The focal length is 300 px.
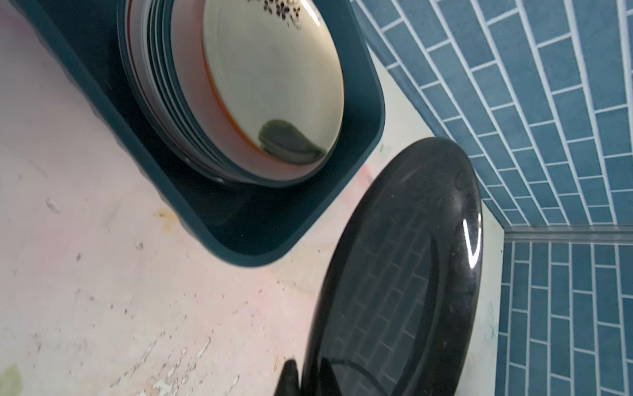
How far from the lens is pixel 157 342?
22.1 cm

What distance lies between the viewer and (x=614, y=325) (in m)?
0.684

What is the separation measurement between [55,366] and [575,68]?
63.5cm

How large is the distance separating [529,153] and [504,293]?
16.82 inches

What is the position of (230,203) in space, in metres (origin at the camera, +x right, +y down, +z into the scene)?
(-0.080, 0.005, 0.270)

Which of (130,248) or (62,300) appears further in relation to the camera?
(130,248)

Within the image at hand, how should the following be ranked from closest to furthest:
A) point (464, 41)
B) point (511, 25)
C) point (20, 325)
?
point (20, 325) < point (511, 25) < point (464, 41)

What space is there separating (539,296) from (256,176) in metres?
0.876

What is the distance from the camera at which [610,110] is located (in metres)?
0.468

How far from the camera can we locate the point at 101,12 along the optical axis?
21.5cm

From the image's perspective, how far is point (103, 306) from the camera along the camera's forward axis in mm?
199

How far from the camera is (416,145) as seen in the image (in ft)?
0.396

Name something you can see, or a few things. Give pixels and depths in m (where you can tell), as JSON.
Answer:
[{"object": "cream plate", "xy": [272, 65], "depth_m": 0.251}, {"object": "black plate", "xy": [396, 300]}]

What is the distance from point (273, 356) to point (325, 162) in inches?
7.26

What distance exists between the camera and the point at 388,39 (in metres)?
0.467

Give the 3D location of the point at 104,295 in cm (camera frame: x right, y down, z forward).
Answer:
(-14.7, 6.3, 20.0)

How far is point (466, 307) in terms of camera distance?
0.569ft

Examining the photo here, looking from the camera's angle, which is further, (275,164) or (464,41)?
(464,41)
